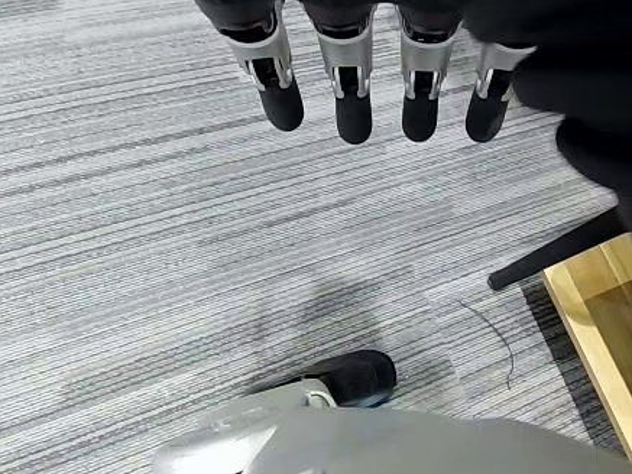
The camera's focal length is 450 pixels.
The distance between the lens and the spot at pixel (36, 401) is 53.2 centimetres.
From where the picture was taken, the spot at pixel (42, 211) is about 58.4 centimetres away.
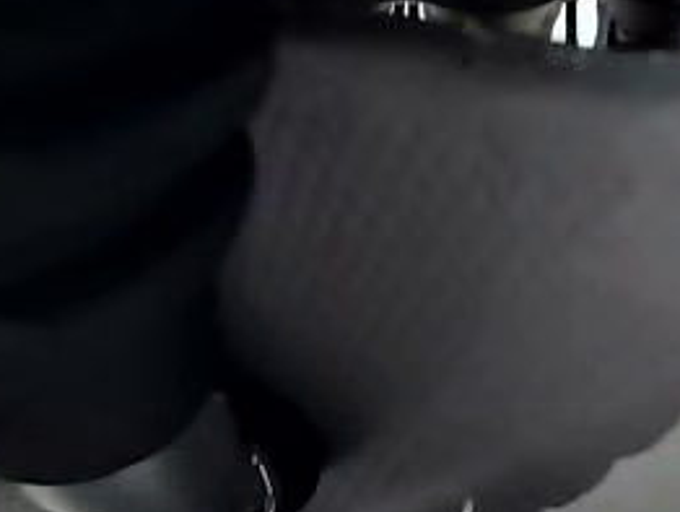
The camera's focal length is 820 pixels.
The distance between the lens and the spot at pixel (14, 266) is 6.1 centimetres.
From where the picture was taken, the spot at pixel (372, 294) is about 8.2 centimetres away.
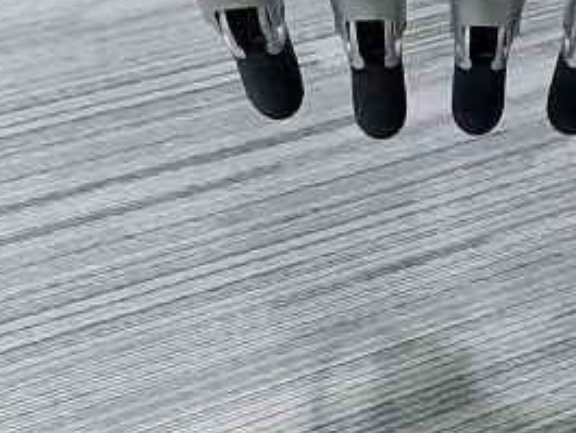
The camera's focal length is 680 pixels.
The distance between the lens and the spot at pixel (242, 140) is 64.8 centimetres.
From where the picture was taken, the spot at pixel (174, 144) is about 65.4 centimetres away.
